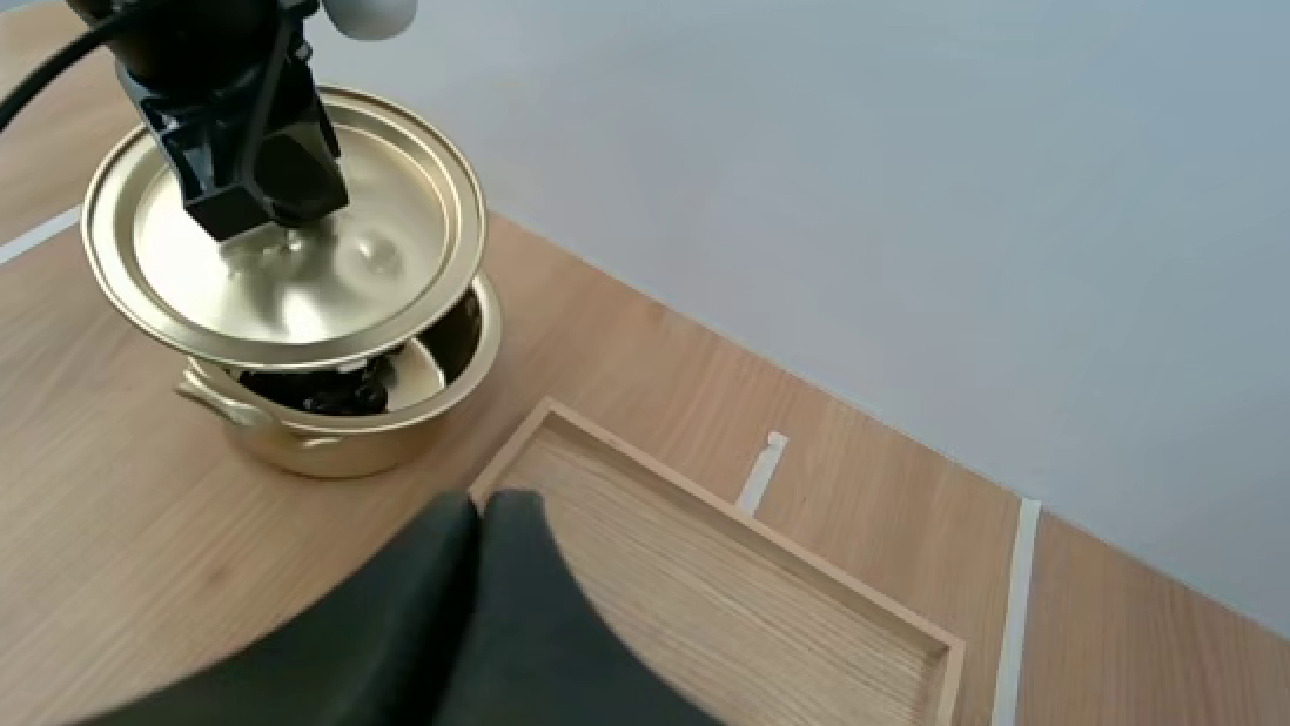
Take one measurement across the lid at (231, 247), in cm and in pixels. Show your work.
Actual size ~ 16.8 cm
Opposite edges: (96, 277), (480, 194)
Apparent size = sqrt((480 - 96)**2 + (277 - 194)**2) = 393 px
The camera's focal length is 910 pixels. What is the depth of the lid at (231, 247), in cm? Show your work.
Depth = focal length * actual size / apparent size = 910 * 16.8 / 393 = 38.9 cm
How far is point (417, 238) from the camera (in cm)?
42.1
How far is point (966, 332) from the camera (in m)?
0.55
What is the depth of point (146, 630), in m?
0.40
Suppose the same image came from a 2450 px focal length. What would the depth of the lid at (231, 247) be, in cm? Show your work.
Depth = focal length * actual size / apparent size = 2450 * 16.8 / 393 = 104.7 cm
